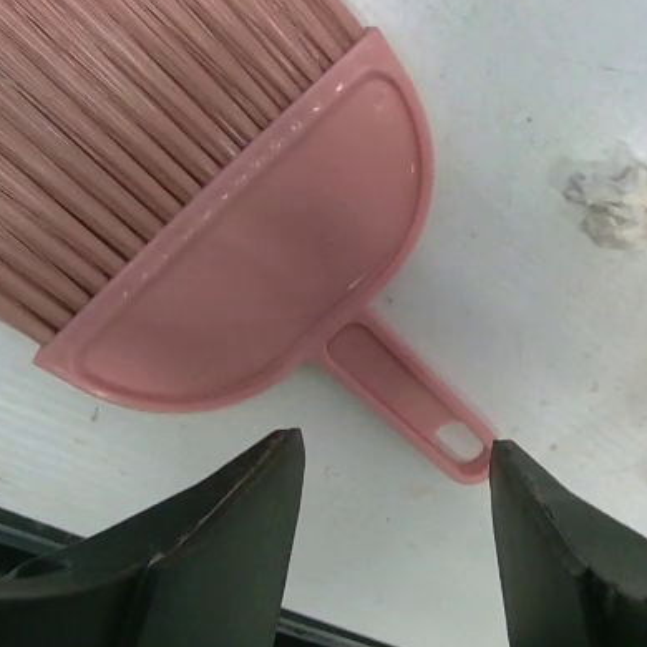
One person says the brush handle near (413, 403) is left of the whitish scrap near (624, 204) in the camera view; another says right. Which word did the correct person use: right or left?
left
Seen from the camera, which direction should I sweep my arm to get from the whitish scrap near (624, 204) over to the brush handle near (413, 403): right or left?
left
